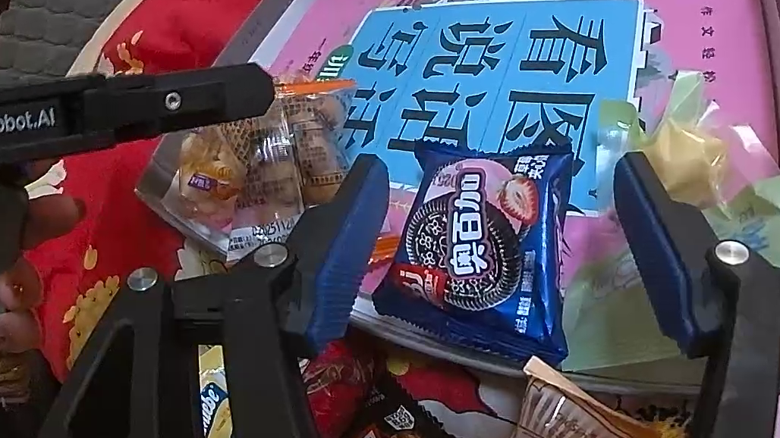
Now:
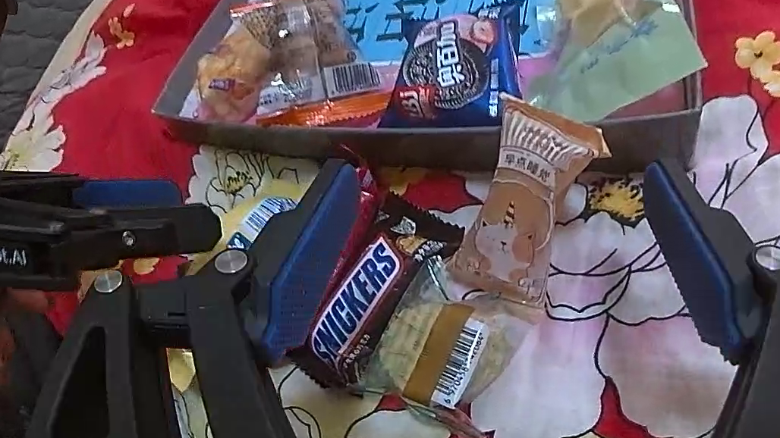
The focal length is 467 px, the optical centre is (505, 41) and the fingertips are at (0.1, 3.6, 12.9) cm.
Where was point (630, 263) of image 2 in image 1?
out of view
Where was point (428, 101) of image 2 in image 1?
[436, 292]
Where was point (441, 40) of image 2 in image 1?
[461, 199]
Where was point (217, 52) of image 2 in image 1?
[203, 134]
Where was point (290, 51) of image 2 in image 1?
[265, 183]
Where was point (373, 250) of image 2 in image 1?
out of view
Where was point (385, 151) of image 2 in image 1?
[379, 337]
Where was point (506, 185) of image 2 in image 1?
out of view
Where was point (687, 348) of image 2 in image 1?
out of view
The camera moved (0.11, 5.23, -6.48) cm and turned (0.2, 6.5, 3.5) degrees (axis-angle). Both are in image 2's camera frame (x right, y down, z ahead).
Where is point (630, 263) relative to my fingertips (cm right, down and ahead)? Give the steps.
Same point in image 1: out of view, so can't triangulate
Depth: about 14.0 cm
Right of the camera: about 4.2 cm
Down from the camera: about 7.5 cm
From the fingertips = (right, down, depth) - fingertips = (4.2, 7.5, 14.0) - (0.1, 3.6, 12.9) = (4.1, 3.9, 1.1) cm
Would the fingertips close on that exact spot? no
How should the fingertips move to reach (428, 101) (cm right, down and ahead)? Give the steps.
Same point in image 1: (436, 292)
Lens distortion: too large to triangulate
Depth: about 18.5 cm
Right of the camera = (x - centre x) * depth / focal length = (428 - 505) * 18.5 / 467 = -3.1 cm
Down from the camera = (y - centre y) * depth / focal length = (101 - 41) * 18.5 / 467 = 2.4 cm
From the fingertips = (right, down, depth) - fingertips = (-3.1, 2.4, 18.5) - (0.1, 3.6, 12.9) = (-3.2, -1.2, 5.6) cm
Would the fingertips close on that exact spot? no
